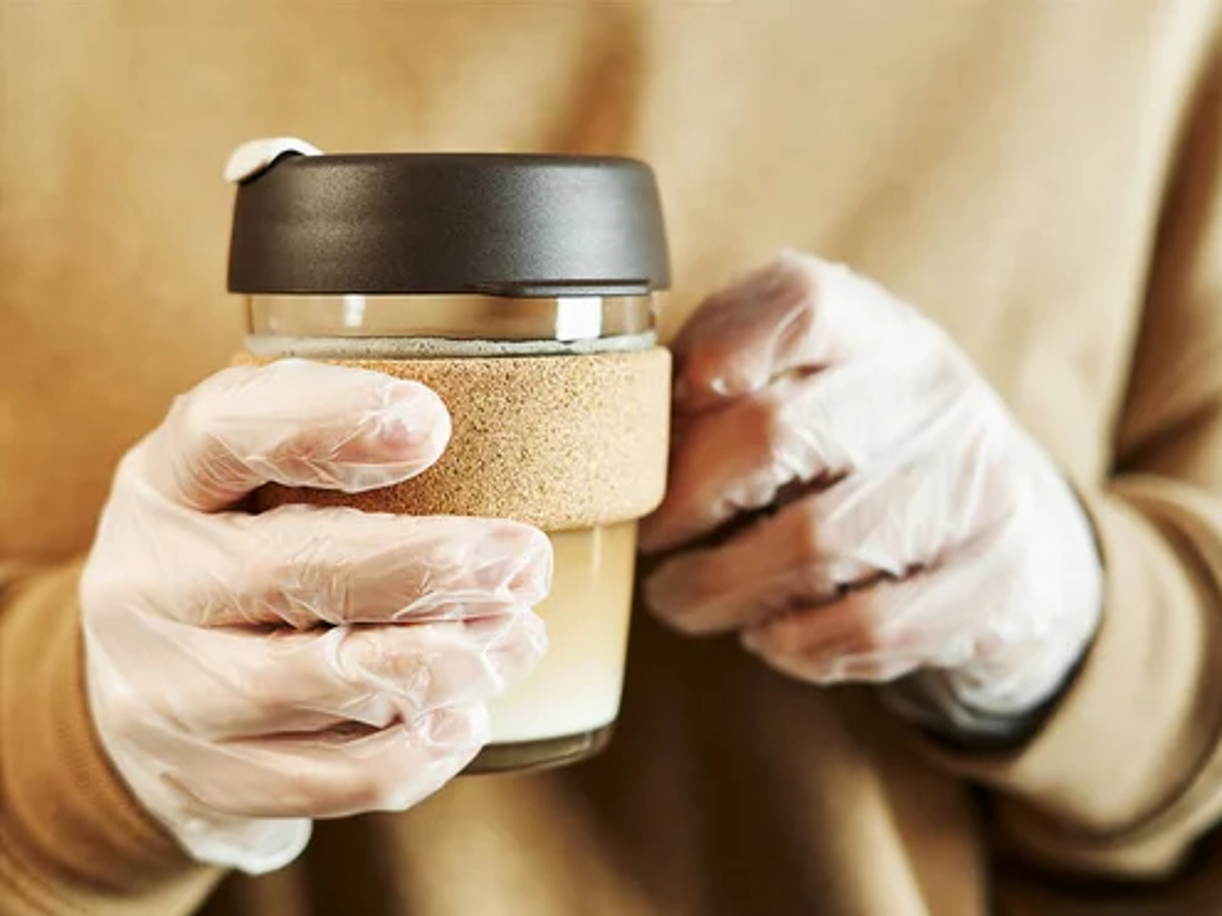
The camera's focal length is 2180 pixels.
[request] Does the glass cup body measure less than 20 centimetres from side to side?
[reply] yes
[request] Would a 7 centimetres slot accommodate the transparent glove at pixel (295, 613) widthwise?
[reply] no
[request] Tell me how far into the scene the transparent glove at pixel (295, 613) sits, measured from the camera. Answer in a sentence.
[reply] Looking through the camera, the transparent glove at pixel (295, 613) is about 44.7 centimetres away.
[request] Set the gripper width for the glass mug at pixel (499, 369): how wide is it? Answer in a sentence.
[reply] The glass mug at pixel (499, 369) has a width of 9.0 centimetres.
